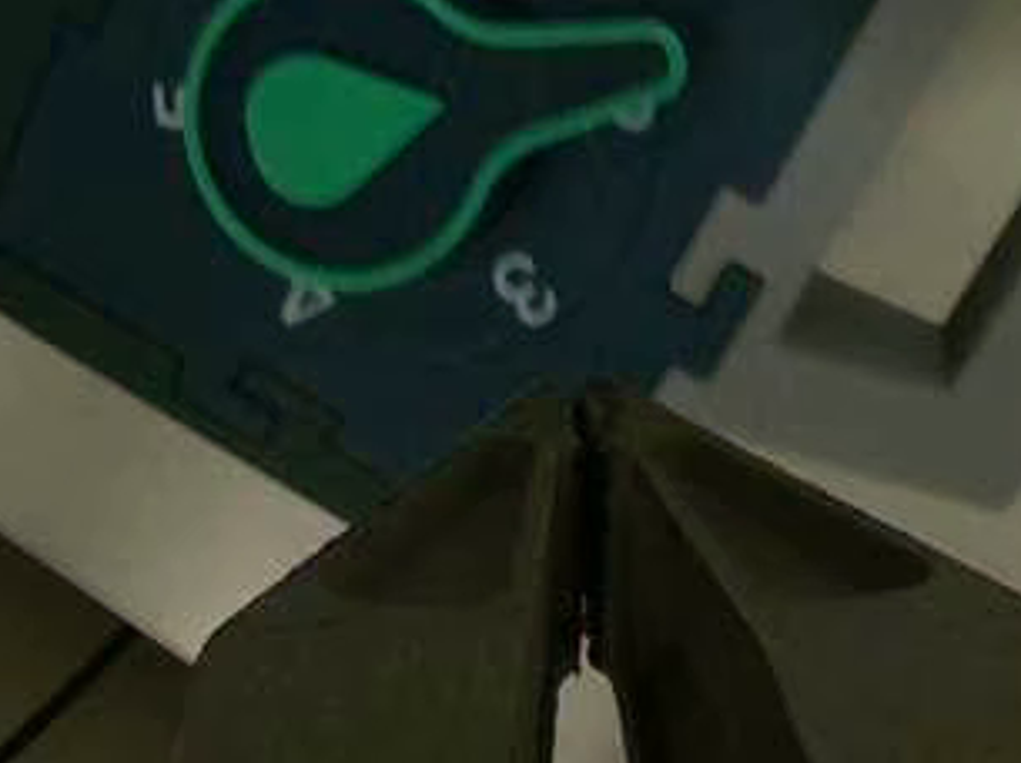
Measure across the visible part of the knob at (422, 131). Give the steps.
Real span: about 3.8 cm
Endpoints: (387, 289), (452, 2)
Span in the image = sqrt((452 - 387)^2 + (289 - 2)^2) = 294 px
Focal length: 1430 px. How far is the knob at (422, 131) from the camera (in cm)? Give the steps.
Distance from the camera = focal length * real span / span in the image = 1430 * 3.8 / 294 = 18.5 cm
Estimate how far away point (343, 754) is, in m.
0.07
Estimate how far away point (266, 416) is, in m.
0.21
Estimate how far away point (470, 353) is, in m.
0.20
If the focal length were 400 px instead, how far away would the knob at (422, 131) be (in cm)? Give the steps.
Distance from the camera = focal length * real span / span in the image = 400 * 3.8 / 294 = 5.2 cm
